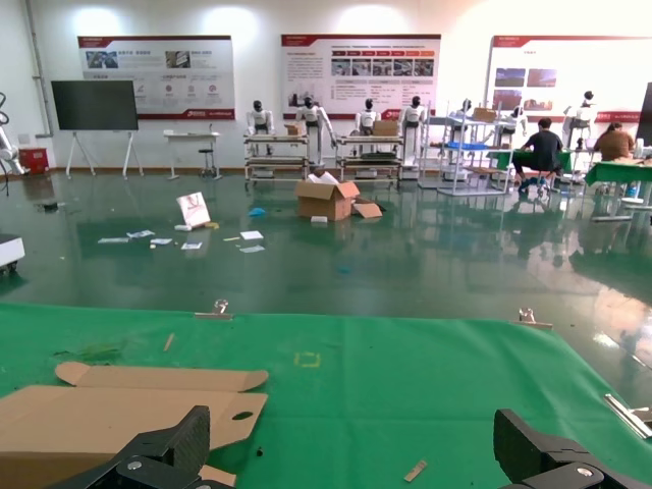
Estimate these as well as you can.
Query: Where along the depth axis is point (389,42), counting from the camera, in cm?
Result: Approx. 681.9cm
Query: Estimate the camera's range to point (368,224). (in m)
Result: Approx. 4.747m
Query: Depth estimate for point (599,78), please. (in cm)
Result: Approx. 649.4cm
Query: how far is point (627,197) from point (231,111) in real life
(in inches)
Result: Approx. 256.1in
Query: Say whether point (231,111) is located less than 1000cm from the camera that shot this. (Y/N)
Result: Y
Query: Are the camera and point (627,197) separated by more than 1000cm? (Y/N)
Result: N
